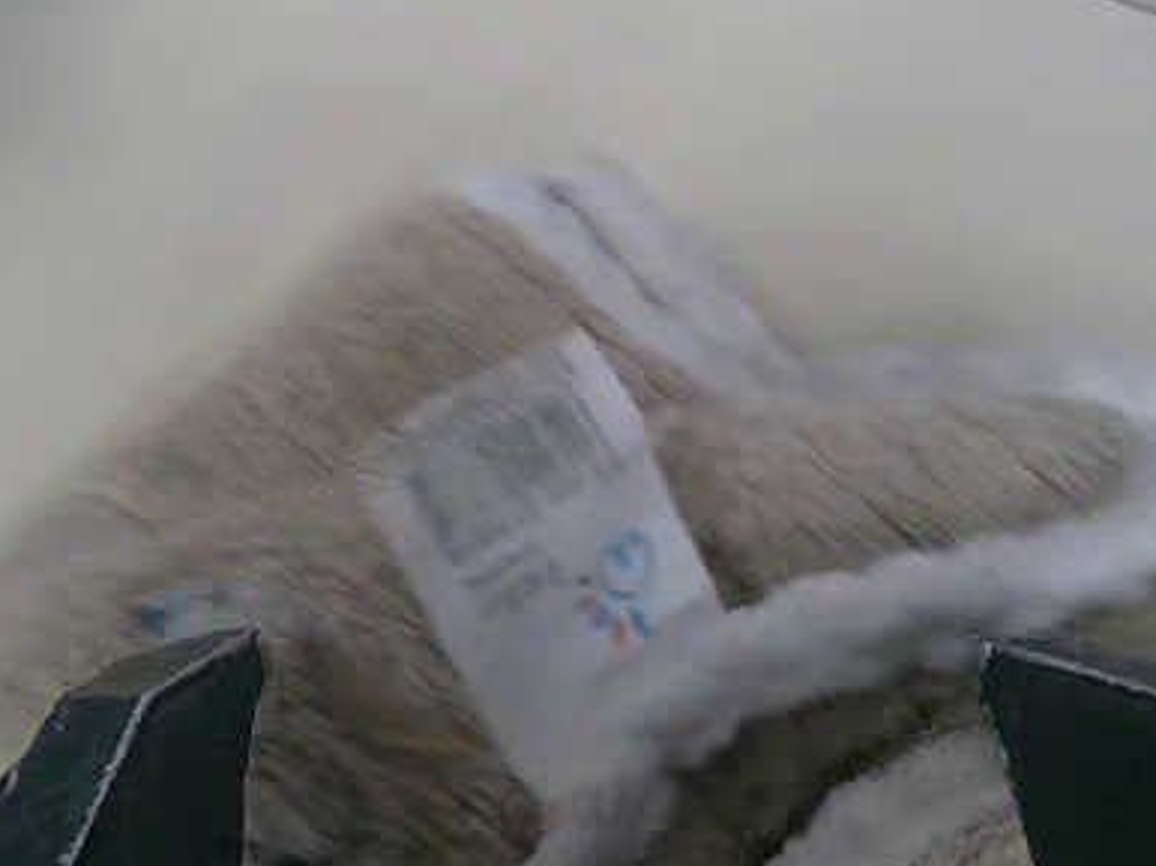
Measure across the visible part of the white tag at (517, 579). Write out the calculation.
True span ≈ 2.6 cm
Endpoints: (433, 624), (672, 499)
Span in the image = √((672 − 433)² + (624 − 499)²) = 270 px
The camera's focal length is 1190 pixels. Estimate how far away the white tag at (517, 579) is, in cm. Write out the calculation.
Distance = focal length × true span ÷ span in the image = 1190 × 2.6 ÷ 270 = 11.5 cm
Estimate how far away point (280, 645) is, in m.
0.12
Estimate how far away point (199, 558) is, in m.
0.13
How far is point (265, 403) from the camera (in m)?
0.14
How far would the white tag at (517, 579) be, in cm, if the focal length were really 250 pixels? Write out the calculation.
Distance = focal length × true span ÷ span in the image = 250 × 2.6 ÷ 270 = 2.4 cm
